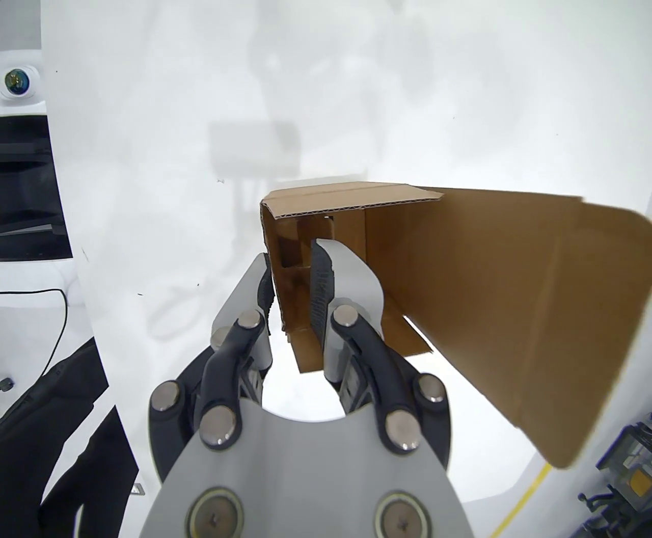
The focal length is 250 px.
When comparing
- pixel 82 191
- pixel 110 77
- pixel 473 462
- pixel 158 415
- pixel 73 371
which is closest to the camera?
pixel 158 415

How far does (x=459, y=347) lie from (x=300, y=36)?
0.23m

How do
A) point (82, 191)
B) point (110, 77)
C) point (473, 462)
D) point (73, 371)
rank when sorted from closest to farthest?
point (110, 77), point (82, 191), point (473, 462), point (73, 371)

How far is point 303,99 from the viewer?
0.18 metres

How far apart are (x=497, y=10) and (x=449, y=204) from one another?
21.9 cm

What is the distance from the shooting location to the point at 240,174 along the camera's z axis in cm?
19.9

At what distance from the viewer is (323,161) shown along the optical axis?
20.1 cm

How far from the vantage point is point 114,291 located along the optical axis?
0.22 metres

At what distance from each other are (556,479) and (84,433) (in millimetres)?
3173

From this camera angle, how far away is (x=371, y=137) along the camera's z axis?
19.9 cm

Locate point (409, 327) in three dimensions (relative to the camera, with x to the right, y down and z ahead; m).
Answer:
(0.055, 0.040, 0.144)

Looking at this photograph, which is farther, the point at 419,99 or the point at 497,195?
the point at 419,99

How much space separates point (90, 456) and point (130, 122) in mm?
836

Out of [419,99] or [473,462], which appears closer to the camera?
[419,99]

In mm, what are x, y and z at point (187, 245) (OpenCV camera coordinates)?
(-113, -13, 214)

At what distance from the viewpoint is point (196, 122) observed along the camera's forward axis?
18.4 centimetres

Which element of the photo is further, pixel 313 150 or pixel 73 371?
pixel 73 371

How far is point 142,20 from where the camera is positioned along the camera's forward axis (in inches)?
6.20

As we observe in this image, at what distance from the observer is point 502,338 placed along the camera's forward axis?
0.08 metres

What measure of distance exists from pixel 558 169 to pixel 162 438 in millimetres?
354

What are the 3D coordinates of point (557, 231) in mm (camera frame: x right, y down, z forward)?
(66, -8, 61)

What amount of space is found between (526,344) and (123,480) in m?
0.90

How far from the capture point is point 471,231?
0.300ft
